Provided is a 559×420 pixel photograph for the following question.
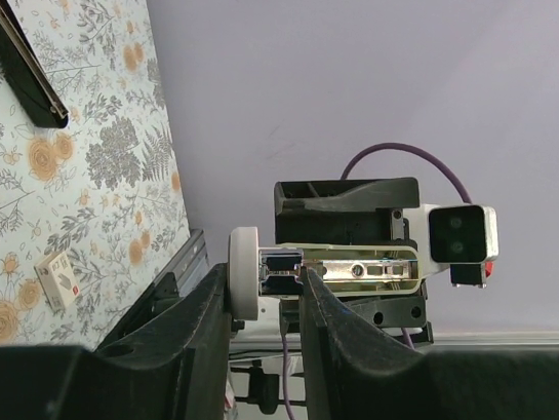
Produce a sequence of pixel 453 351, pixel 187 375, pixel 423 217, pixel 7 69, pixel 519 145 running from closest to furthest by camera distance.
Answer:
pixel 453 351, pixel 187 375, pixel 423 217, pixel 7 69, pixel 519 145

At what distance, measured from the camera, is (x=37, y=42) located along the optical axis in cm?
42.8

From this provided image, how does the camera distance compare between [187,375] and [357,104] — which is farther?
[357,104]

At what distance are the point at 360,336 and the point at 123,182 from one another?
1.857 feet

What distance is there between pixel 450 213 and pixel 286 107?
545 mm

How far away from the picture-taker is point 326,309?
9.7cm

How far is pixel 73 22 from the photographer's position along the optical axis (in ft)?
1.62

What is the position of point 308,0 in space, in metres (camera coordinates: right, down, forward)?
(0.051, -0.373, 0.729)

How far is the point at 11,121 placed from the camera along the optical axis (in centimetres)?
38.3

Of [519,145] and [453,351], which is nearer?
[453,351]

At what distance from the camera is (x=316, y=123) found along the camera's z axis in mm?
795

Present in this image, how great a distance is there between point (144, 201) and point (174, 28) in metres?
0.35

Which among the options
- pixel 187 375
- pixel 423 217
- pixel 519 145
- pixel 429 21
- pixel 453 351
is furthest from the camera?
pixel 519 145

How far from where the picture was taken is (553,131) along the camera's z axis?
74.8cm

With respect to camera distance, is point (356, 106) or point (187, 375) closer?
point (187, 375)

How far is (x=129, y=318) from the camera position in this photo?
569mm

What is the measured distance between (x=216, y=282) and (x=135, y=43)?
0.65 metres

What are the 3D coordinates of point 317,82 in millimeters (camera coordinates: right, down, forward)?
(71, -240, 771)

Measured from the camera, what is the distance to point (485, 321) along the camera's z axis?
2.967 ft

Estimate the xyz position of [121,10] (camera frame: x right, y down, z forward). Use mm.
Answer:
(-242, -305, 618)

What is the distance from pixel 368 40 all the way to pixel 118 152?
48.0cm

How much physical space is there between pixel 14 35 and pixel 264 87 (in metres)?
0.48

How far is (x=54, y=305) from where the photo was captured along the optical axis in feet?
1.38
